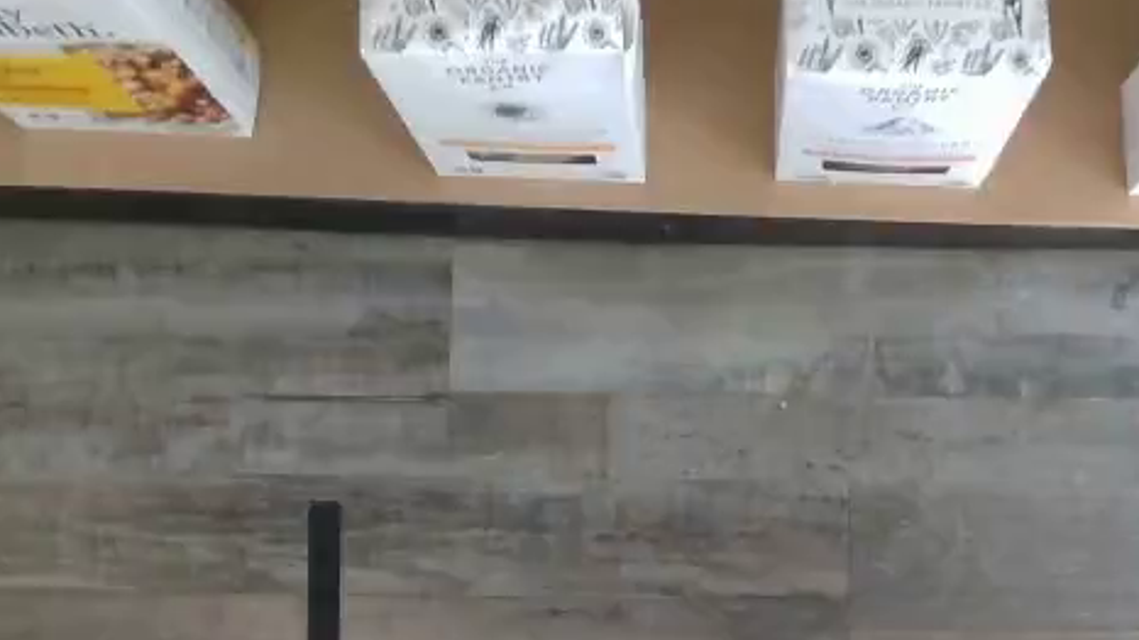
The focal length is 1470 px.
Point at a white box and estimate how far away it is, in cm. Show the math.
Location: (497, 32)
Opposite edges: (362, 51), (641, 51)
Span in pixels = 641 − 362 = 279 px
Physical span ≈ 12.5 cm
Depth = focal length × physical span ÷ span in pixels = 1470 × 12.5 ÷ 279 = 65.9 cm
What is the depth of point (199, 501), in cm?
89.1
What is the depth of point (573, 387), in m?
0.905
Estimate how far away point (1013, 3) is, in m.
0.673
